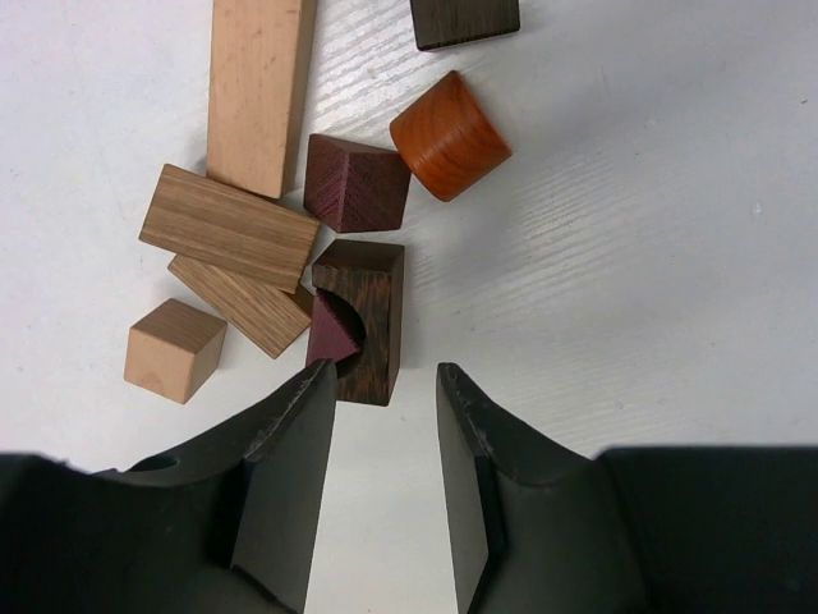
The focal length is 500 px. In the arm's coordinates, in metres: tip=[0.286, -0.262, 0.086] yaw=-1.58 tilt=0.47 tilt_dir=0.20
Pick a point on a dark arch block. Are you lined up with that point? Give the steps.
Dark arch block: pixel (373, 335)
Where the gripper would land: (406, 299)
Error right in the picture ≈ -0.010 m
Error up in the picture ≈ -0.008 m
Picture right, in the arm's axes = (cos(yaw), sin(yaw)) = (cos(-1.58), sin(-1.58)) = (-0.009, -1.000)
Picture up, in the arm's axes = (-sin(yaw), cos(yaw)) = (1.000, -0.009)
Move = error right * picture right + error up * picture up = -0.010 * (-0.009, -1.000) + (-0.008) * (1.000, -0.009) = (-0.008, 0.010) m
Goal = tip + move = (0.286, -0.262) + (-0.008, 0.010) = (0.278, -0.252) m
Distance to move = sqrt((-0.008)^2 + 0.010^2) = 0.013 m
Lined up (within 0.02 m)? 0.013 < 0.02, so yes
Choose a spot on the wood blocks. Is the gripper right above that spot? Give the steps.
Wood blocks: pixel (230, 228)
Where the gripper would land: (406, 299)
Error right in the picture ≈ -0.063 m
Error up in the picture ≈ 0.030 m
Picture right, in the arm's axes = (cos(yaw), sin(yaw)) = (cos(-1.58), sin(-1.58)) = (-0.009, -1.000)
Picture up, in the arm's axes = (-sin(yaw), cos(yaw)) = (1.000, -0.009)
Move = error right * picture right + error up * picture up = -0.063 * (-0.009, -1.000) + 0.030 * (1.000, -0.009) = (0.031, 0.063) m
Goal = tip + move = (0.286, -0.262) + (0.031, 0.063) = (0.317, -0.199) m
Distance to move = sqrt(0.031^2 + 0.063^2) = 0.070 m
Lined up (within 0.02 m)? 0.070 >= 0.02, so no
